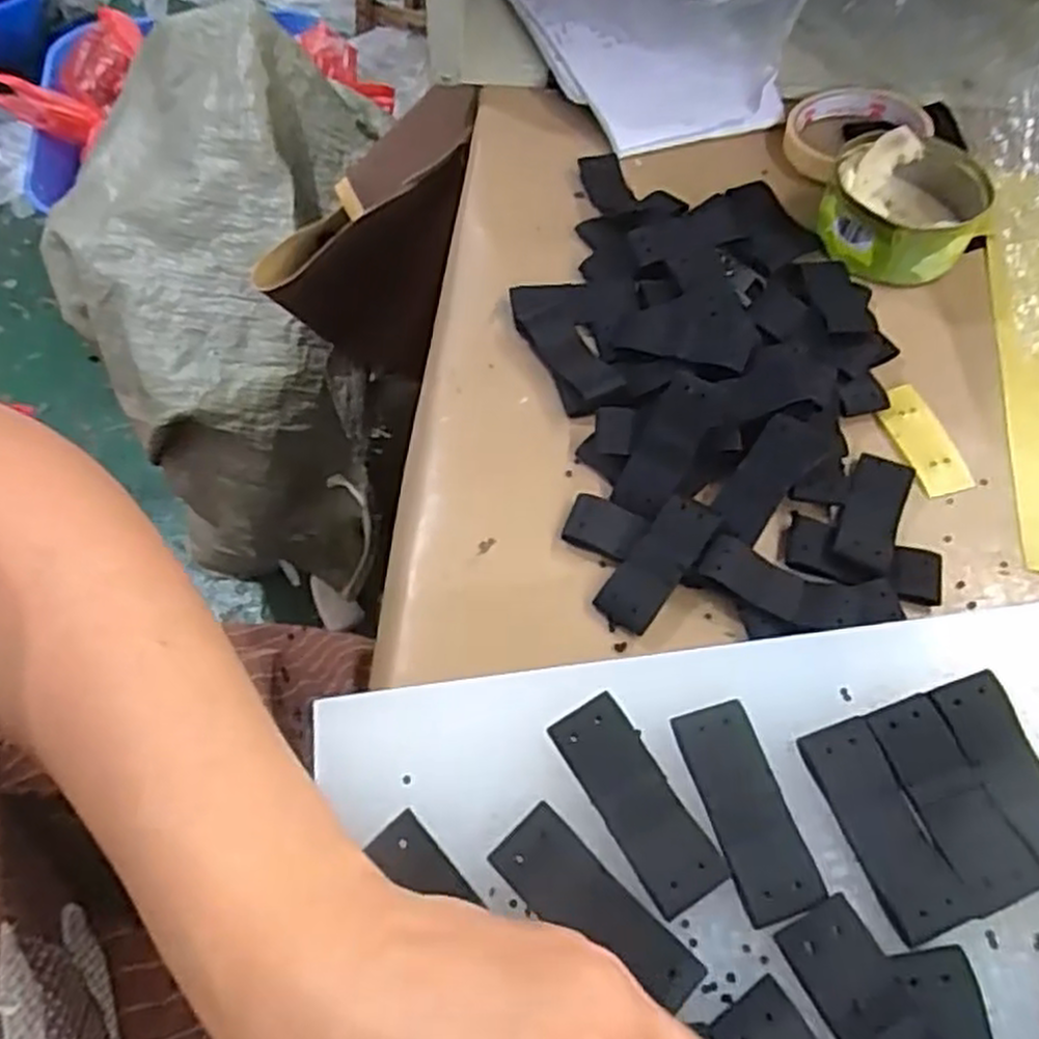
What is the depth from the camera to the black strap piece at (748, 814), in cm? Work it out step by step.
Opposite edges: (708, 707), (793, 916)
Real size across the view ≈ 7.3 cm
Apparent size = √((793 - 708)² + (916 - 707)²) = 226 px
Focal length ≈ 810 px
Distance from the camera = focal length × real size / apparent size = 810 × 7.3 / 226 = 26.2 cm
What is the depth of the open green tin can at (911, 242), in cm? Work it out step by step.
Opposite edges: (818, 206), (992, 206)
Real size across the view ≈ 9.9 cm
Apparent size = 992 - 818 = 174 px
Distance from the camera = focal length × real size / apparent size = 810 × 9.9 / 174 = 46.1 cm
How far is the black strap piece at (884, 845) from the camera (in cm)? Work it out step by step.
Opposite edges: (828, 728), (943, 932)
Real size across the view ≈ 7.6 cm
Apparent size = √((943 - 828)² + (932 - 728)²) = 234 px
Distance from the camera = focal length × real size / apparent size = 810 × 7.6 / 234 = 26.3 cm
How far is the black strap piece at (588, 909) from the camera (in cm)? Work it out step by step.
Opposite edges: (511, 830), (681, 1007)
Real size across the view ≈ 7.4 cm
Apparent size = √((681 - 511)² + (1007 - 830)²) = 245 px
Distance from the camera = focal length × real size / apparent size = 810 × 7.4 / 245 = 24.5 cm
